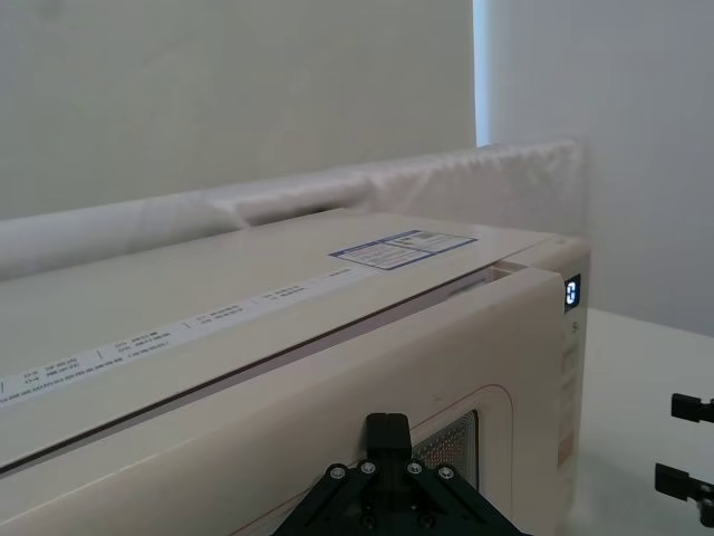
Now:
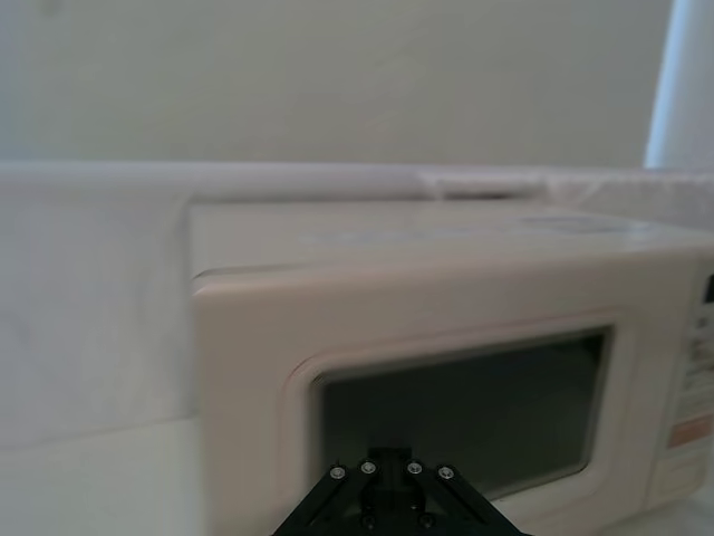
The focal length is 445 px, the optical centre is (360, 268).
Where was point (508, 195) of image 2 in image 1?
[330, 205]
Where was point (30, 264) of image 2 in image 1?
out of view
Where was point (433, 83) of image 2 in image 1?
[222, 80]
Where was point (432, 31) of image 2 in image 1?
[206, 17]
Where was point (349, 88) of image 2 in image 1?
[105, 99]
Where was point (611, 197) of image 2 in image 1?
[445, 184]
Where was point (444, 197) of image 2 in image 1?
[249, 223]
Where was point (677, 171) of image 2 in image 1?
[504, 146]
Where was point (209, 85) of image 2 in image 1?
out of view
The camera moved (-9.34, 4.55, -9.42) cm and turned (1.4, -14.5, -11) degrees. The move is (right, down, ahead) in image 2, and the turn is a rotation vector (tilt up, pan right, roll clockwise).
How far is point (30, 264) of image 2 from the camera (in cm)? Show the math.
In image 1: out of view, so can't triangulate
Estimated depth ≈ 42.4 cm
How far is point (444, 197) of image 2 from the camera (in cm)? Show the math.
In image 1: (249, 223)
Lens distortion: small
With the camera's turn undone = (249, 223) rotated by (-1.4, 14.5, 11) degrees = (372, 226)
Disparity in x = 372 − 444 = -72 px
Pixels from centre = 372 − 360 = 12 px
Depth = (focal length × move right − pixels from centre × move ahead) ÷ disparity = (445 × (-9.34) − 12 × (-9.42)) ÷ (-72) = (-4156.3 − (-113.04)) ÷ (-72) = -4043.26 ÷ (-72) = 56.2 cm
